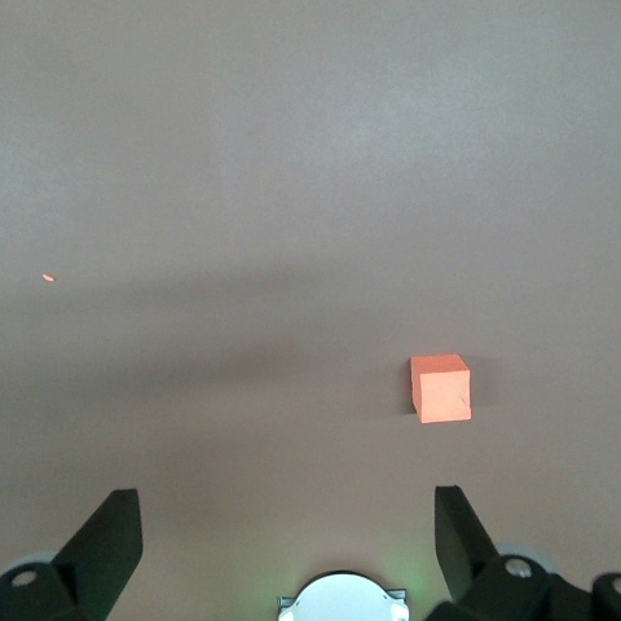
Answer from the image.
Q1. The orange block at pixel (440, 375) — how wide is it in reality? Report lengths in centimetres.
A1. 6

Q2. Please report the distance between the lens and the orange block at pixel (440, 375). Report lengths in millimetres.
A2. 583

